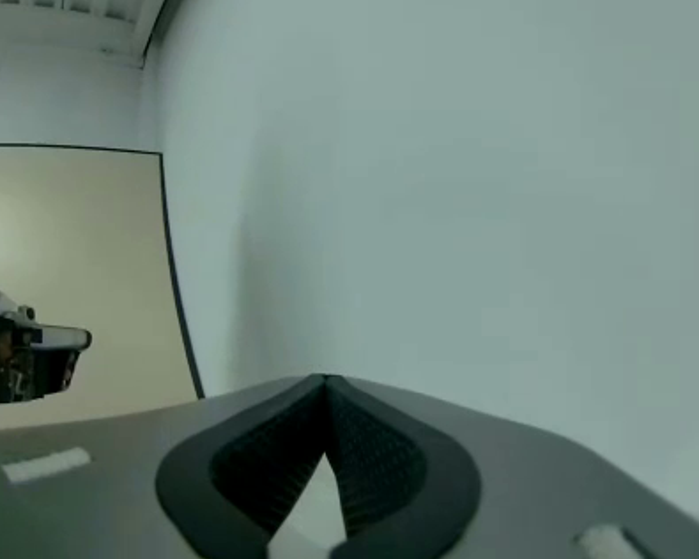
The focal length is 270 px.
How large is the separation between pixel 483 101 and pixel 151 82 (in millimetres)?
1839

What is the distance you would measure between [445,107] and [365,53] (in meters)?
0.153

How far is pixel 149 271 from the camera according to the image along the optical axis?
809mm

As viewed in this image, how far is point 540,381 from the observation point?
0.225 meters

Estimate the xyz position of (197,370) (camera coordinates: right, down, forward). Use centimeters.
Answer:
(-51.7, 32.6, 83.2)

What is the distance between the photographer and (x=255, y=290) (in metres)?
0.526

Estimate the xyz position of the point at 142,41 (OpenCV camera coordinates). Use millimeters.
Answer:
(-1292, -1460, 1001)

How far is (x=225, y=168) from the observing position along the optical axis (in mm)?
569

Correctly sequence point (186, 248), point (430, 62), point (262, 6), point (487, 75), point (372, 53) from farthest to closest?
point (186, 248)
point (262, 6)
point (372, 53)
point (430, 62)
point (487, 75)

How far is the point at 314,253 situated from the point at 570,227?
321 mm

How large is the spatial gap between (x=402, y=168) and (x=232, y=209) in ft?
1.390

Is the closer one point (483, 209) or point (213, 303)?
point (483, 209)

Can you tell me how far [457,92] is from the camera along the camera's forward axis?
0.760ft

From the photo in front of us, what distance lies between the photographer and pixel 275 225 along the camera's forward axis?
45.7 cm

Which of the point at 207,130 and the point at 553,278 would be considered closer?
the point at 553,278

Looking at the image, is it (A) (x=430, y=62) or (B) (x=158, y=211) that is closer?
(A) (x=430, y=62)

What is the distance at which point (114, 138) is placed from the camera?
103.0cm

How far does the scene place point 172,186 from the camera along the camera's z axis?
0.852m

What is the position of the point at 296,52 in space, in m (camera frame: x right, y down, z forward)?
(-0.091, -0.403, 0.372)

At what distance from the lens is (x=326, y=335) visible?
404 millimetres

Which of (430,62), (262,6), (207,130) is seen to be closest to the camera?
(430,62)

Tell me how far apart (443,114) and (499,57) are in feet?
0.275

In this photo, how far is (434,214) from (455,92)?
134 millimetres
